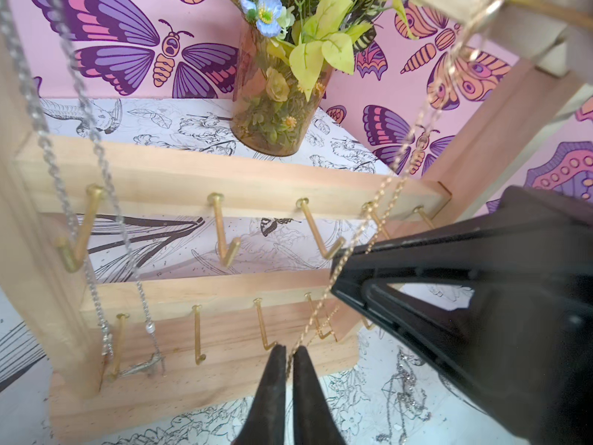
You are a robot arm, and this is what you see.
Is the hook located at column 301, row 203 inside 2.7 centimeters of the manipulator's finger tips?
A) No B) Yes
A
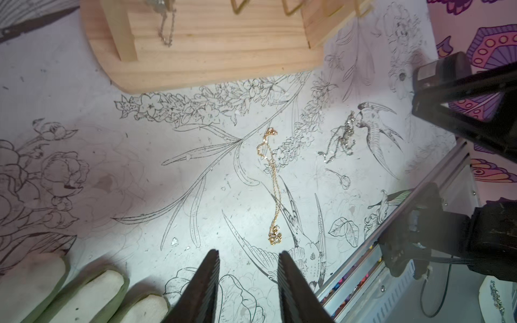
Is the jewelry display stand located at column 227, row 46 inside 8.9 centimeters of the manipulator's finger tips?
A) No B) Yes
A
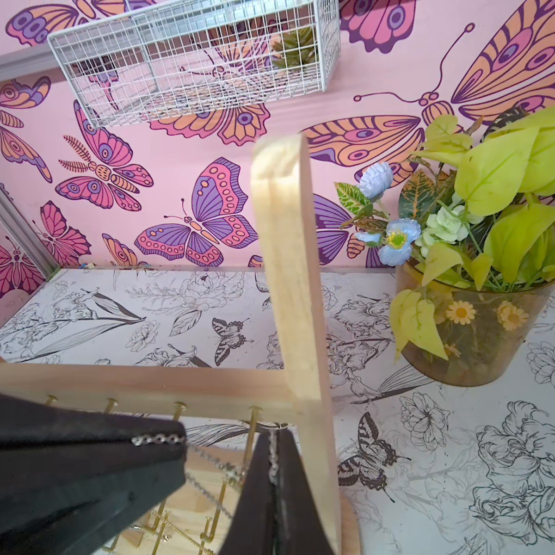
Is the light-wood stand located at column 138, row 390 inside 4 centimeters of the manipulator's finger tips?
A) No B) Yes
A
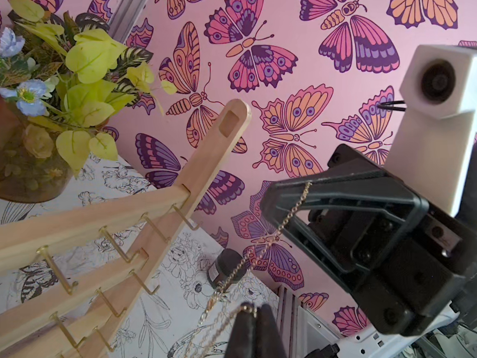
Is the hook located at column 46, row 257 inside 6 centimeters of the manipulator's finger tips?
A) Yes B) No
B
